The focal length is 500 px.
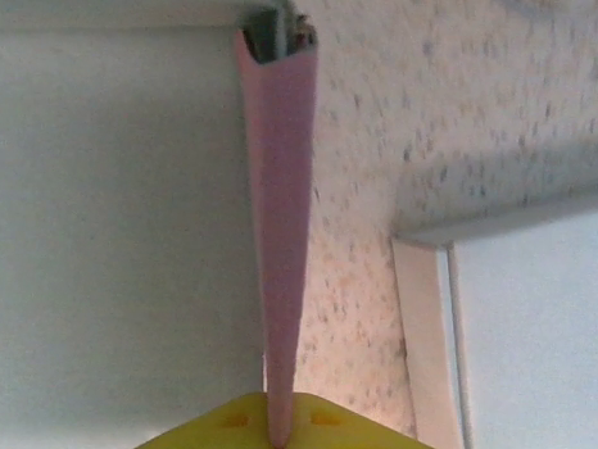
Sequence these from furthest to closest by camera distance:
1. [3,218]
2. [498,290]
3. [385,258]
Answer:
[385,258] → [498,290] → [3,218]

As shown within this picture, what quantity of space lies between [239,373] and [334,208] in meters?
0.06

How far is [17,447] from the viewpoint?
5.36 inches

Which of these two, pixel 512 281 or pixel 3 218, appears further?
pixel 512 281

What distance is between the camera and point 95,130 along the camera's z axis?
0.420 ft

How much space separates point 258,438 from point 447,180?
13.1 centimetres

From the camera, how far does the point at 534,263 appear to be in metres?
0.16

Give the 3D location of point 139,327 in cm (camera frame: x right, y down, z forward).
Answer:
(-4.4, 2.9, 13.7)

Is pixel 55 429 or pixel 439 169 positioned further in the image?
pixel 439 169

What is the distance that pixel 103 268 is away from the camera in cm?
13.3

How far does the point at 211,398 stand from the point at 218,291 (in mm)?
32

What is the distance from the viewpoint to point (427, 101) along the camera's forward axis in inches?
6.92

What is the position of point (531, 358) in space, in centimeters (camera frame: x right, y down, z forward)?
(7.3, 4.2, 15.9)

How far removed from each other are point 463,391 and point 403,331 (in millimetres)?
31

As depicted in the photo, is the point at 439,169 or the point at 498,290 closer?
the point at 498,290

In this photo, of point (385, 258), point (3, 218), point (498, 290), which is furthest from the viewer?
point (385, 258)

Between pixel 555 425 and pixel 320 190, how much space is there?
10.8 cm

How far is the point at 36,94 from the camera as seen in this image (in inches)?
4.90

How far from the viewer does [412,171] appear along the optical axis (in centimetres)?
17.6

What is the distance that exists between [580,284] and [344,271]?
0.07 meters

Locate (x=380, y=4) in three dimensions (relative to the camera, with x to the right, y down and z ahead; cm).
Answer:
(2.7, -7.2, 16.7)

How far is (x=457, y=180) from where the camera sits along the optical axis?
18.2 centimetres

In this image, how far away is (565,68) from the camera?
0.634 ft
